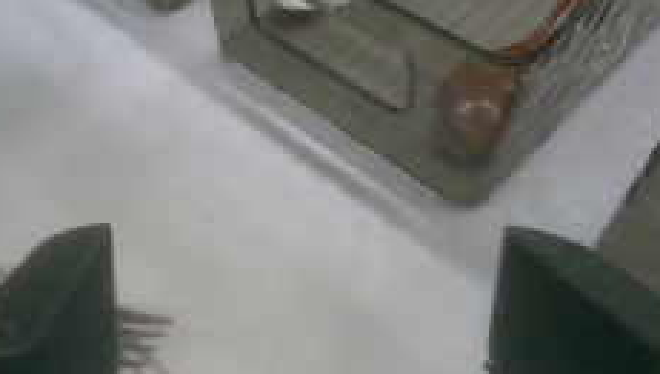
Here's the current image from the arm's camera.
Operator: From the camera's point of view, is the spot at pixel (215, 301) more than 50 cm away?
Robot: No
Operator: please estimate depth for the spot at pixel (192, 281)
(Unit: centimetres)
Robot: Roughly 23.2 cm.
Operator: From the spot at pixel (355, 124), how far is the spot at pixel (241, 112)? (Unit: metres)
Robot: Straight line: 0.056 m.
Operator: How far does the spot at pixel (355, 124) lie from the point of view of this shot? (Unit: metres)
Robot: Looks like 0.263 m.
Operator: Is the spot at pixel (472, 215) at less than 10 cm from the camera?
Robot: No
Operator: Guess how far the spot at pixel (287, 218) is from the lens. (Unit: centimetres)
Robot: 25.0 cm.
